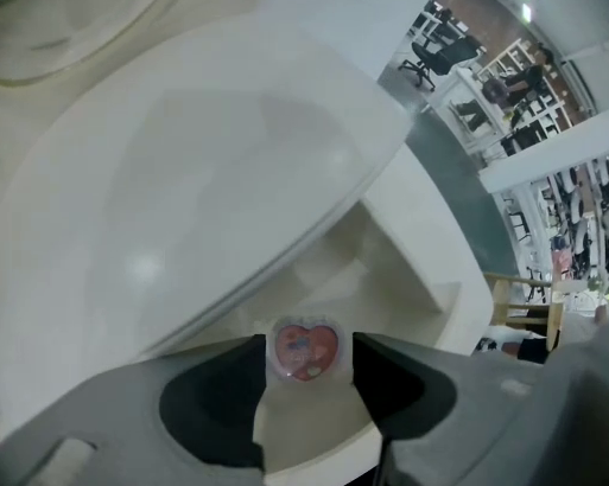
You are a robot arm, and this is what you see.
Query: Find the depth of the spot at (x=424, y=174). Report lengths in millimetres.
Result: The spot at (x=424, y=174) sits about 186 millimetres away.
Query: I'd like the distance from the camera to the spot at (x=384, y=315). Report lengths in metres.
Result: Close to 0.159 metres.
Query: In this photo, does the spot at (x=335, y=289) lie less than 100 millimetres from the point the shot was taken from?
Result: No.
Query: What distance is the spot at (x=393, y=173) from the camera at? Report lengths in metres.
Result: Depth: 0.178 metres.
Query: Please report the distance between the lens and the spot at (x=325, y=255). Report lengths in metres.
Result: About 0.162 metres.
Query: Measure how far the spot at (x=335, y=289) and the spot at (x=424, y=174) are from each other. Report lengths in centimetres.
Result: Around 17.6 centimetres, point to point.
